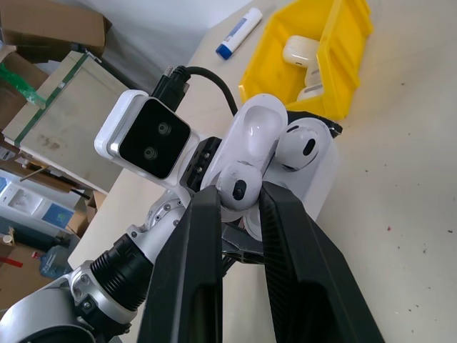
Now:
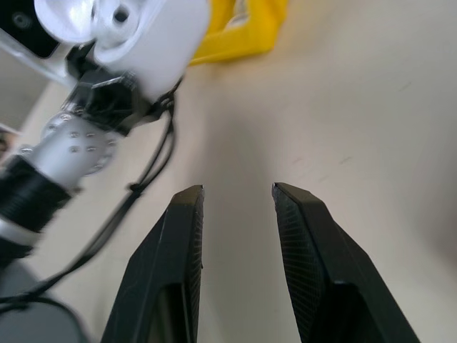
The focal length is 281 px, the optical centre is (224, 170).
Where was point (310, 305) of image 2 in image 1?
on the gripper
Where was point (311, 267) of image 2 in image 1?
on the gripper
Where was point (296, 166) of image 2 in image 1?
[399, 233]
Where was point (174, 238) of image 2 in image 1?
on the gripper
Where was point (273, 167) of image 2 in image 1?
[371, 234]
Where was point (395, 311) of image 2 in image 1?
on the gripper
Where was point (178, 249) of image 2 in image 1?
on the gripper
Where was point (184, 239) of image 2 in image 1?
on the gripper
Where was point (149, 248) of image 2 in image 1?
on the gripper
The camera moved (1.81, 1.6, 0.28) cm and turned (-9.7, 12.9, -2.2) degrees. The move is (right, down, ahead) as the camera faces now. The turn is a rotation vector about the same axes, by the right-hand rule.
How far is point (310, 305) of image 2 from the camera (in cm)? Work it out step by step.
Match in image 1: it moves with the camera, so can't triangulate
Depth: about 6.4 cm
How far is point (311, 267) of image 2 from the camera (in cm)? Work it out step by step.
Match in image 1: it moves with the camera, so can't triangulate
Depth: about 6.4 cm
